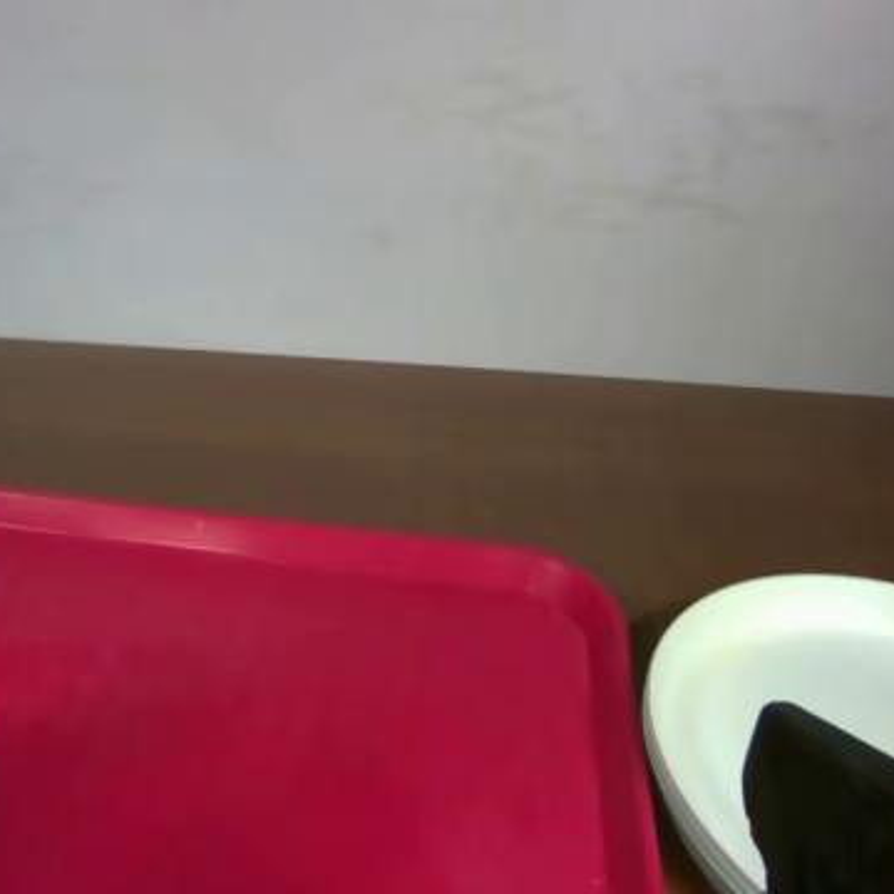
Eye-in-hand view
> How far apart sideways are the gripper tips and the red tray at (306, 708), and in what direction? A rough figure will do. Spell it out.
Two centimetres to the left
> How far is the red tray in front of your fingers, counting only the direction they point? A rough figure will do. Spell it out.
Seventeen centimetres
